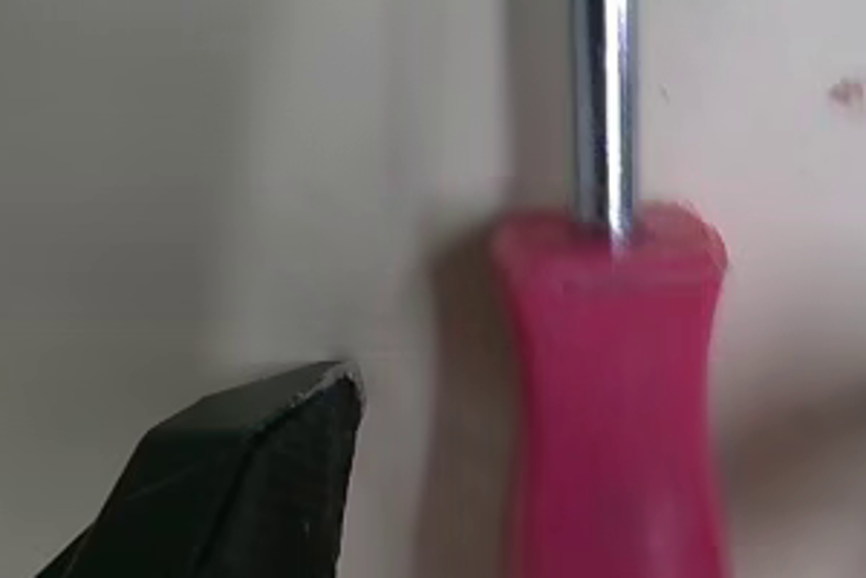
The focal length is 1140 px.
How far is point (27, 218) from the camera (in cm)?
9.0
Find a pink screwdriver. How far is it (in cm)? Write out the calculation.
Pixel: (610, 284)
Edges: (516, 317), (715, 313)
Apparent size = √((715 - 516)² + (317 - 313)²) = 199 px
Real size ≈ 1.6 cm
Distance from the camera = focal length · real size / apparent size = 1140 · 1.6 / 199 = 9.2 cm
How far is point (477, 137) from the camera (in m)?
0.091
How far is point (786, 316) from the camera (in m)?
0.099
